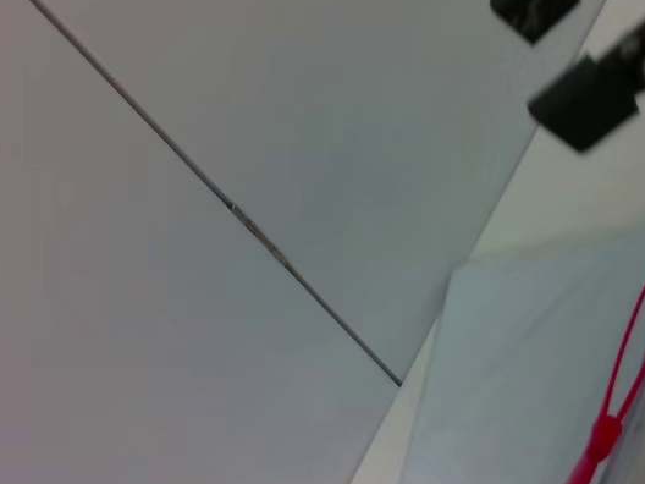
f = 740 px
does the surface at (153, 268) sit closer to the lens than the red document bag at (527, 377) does Yes.
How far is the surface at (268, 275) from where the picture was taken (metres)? 0.395 m.
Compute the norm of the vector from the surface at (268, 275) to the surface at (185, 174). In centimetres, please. roughly 7.2 cm
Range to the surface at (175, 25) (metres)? Close to 0.351 m.
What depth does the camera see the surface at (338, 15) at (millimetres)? Its depth is about 417 mm.
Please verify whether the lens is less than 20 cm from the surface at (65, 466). No.
